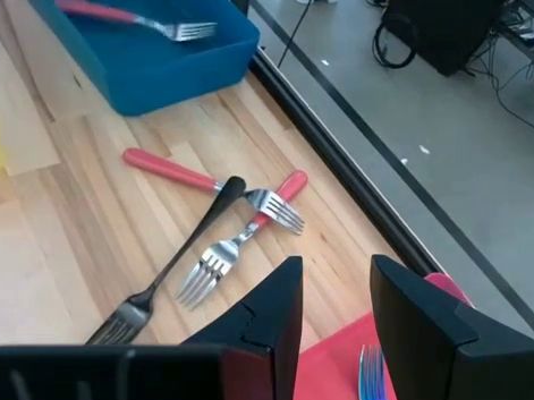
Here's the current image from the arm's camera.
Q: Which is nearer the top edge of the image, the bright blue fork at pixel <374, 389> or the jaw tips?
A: the jaw tips
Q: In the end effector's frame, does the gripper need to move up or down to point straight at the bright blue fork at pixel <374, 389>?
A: down
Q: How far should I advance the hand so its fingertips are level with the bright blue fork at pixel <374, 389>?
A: 145 millimeters
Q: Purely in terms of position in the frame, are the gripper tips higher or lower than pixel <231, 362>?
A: higher
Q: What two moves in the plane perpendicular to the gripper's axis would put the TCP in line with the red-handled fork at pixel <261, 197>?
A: left by 55 millimeters, down by 66 millimeters
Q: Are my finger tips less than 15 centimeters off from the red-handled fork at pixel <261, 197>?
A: no
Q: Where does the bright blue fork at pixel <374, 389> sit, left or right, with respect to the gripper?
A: right
